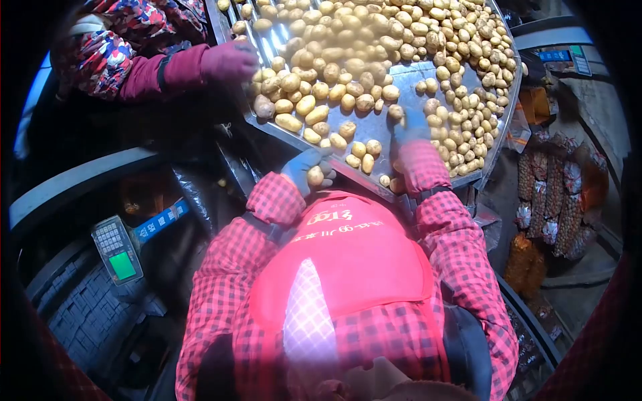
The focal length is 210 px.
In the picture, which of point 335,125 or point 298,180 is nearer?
point 298,180

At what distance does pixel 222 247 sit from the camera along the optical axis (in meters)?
0.332

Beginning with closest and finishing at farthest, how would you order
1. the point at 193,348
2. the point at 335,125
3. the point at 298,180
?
the point at 193,348 → the point at 298,180 → the point at 335,125

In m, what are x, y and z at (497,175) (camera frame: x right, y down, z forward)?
(1.331, -0.228, 1.155)

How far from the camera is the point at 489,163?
1.654ft

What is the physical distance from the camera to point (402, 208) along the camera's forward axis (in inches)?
18.98

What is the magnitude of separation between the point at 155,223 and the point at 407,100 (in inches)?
40.26

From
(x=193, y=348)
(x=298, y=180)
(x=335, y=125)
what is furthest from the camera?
(x=335, y=125)

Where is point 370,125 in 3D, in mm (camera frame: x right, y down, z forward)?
(123, -215, 520)

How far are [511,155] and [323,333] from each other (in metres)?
1.719

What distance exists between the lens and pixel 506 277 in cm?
119.7

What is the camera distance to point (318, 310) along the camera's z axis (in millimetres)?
154

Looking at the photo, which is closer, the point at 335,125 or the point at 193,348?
the point at 193,348

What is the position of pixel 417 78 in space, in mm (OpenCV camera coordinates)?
(260, -354, 452)

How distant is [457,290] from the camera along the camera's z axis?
0.215m

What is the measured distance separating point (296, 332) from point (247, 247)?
0.238 metres

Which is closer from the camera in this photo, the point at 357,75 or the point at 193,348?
the point at 193,348

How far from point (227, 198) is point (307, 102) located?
0.606 m

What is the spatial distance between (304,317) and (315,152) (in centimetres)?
34.1

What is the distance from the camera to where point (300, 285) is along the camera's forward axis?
0.174 meters

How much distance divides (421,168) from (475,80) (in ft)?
1.340

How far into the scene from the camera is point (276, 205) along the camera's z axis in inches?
14.87

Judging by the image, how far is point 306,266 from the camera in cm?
19.5
